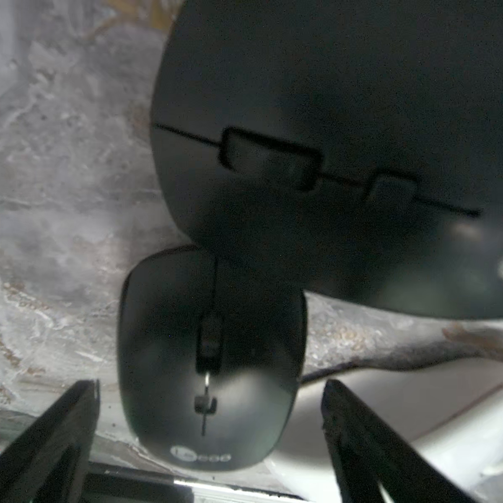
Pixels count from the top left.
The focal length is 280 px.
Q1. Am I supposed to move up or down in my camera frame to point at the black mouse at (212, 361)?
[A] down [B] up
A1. B

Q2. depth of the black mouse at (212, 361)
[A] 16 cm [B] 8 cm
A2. B

